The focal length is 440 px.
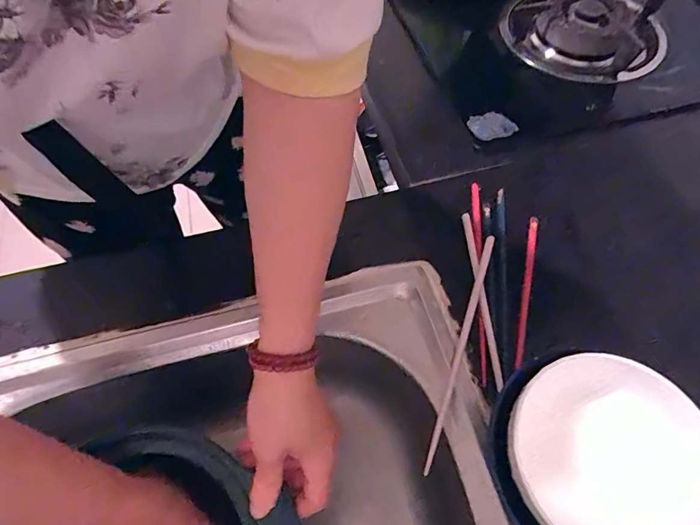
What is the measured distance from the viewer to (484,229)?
49.8 cm

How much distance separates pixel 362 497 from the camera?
470mm

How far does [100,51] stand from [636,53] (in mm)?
703

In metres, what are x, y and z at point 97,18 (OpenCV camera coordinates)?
(-0.138, -0.134, 0.240)

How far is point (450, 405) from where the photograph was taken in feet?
1.317

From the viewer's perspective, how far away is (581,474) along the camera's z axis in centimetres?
36.1

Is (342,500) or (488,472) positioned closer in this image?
(488,472)

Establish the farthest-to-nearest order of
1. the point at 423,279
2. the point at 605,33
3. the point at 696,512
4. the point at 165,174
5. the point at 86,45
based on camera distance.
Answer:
the point at 605,33 > the point at 165,174 > the point at 423,279 > the point at 696,512 > the point at 86,45

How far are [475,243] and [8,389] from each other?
1.590ft

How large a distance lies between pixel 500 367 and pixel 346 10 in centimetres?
33.0

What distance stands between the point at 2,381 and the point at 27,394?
2.4 cm

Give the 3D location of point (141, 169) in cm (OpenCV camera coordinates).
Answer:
(-23.3, -10.4, 48.9)

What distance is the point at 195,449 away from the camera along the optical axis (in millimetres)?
388

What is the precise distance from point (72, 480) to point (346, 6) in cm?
39.3

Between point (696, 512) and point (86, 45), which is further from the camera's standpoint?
point (696, 512)

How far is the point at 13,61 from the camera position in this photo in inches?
9.05

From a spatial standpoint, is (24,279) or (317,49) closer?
(317,49)

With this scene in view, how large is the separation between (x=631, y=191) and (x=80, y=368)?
1052mm

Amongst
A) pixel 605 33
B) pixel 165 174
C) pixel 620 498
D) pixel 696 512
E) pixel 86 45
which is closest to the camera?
pixel 86 45

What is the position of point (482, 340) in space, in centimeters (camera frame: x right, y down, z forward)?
(13.2, 7.7, 43.5)

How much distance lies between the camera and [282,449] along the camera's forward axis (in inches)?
12.87

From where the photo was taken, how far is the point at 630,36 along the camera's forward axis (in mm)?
650

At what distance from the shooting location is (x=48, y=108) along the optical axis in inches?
11.46
